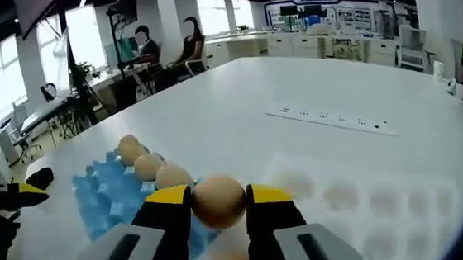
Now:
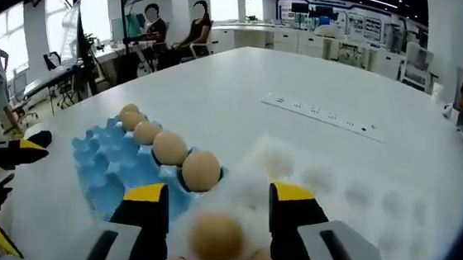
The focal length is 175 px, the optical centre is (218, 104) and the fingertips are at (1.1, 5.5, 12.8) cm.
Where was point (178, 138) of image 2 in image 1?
[182, 171]
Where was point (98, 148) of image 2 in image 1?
[99, 187]
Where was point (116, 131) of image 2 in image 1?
[117, 167]
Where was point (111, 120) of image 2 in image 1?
[110, 153]
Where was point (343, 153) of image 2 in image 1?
[359, 156]
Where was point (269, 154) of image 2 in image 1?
[284, 174]
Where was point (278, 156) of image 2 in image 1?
[293, 174]
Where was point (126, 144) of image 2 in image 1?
[127, 180]
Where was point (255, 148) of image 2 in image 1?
[268, 169]
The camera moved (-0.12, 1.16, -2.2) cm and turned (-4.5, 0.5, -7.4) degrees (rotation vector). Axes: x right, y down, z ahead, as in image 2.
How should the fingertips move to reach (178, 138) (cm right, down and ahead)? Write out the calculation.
Same point in image 1: (182, 171)
Lens distortion: too large to triangulate
Depth by eye: about 20.2 cm
Right of the camera: about -4.7 cm
Down from the camera: about 4.1 cm
Offset = (right, down, depth) - fingertips = (-4.7, 4.1, 20.2) - (1.1, 5.5, 12.8) = (-5.8, -1.4, 7.4) cm
Between the fingers? no
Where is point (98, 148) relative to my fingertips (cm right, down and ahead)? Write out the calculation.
Same point in image 1: (99, 187)
Lens distortion: too large to triangulate
Depth by eye: about 19.7 cm
Right of the camera: about -16.7 cm
Down from the camera: about 6.3 cm
Offset = (right, down, depth) - fingertips = (-16.7, 6.3, 19.7) - (1.1, 5.5, 12.8) = (-17.8, 0.8, 6.9) cm
Between the fingers? no
